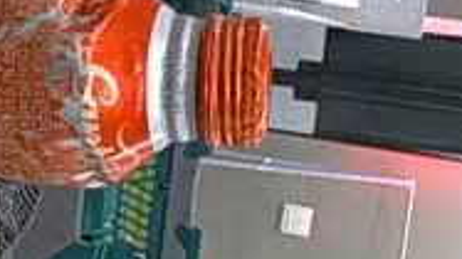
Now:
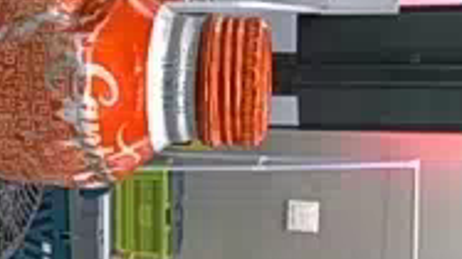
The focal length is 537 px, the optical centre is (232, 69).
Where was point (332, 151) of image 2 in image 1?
[333, 162]
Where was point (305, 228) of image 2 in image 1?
[296, 232]
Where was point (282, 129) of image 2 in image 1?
[289, 134]
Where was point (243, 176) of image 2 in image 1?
[243, 174]
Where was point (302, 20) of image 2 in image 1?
[330, 34]
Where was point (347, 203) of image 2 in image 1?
[340, 212]
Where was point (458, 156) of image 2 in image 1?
[452, 182]
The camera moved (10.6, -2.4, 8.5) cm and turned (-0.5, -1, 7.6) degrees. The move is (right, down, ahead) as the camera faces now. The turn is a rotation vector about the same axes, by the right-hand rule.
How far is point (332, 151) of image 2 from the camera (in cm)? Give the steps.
In image 1: (333, 162)
Lens distortion: small
With the camera's turn undone = (333, 162) rotated by (0.5, 1, -7.6) degrees = (354, 143)
Parallax in x = 354 − 332 = 22 px
Pixels from centre = 354 − 232 = 122 px
Depth = (focal length × move right − pixels from centre × move ahead) / parallax = (537 × 10.6 − 122 × 8.5) / 22 = (5692.2 − 1037) / 22 = 4655.2 / 22 = 211.6 cm
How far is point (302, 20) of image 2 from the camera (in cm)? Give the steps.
In image 1: (330, 34)
Lens distortion: small
With the camera's turn undone = (330, 34) rotated by (0.5, 1, -7.6) degrees = (334, 16)
Parallax in x = 334 − 302 = 32 px
Pixels from centre = 334 − 232 = 102 px
Depth = (focal length × move right − pixels from centre × move ahead) / parallax = (537 × 10.6 − 102 × 8.5) / 32 = (5692.2 − 867) / 32 = 4825.2 / 32 = 150.8 cm
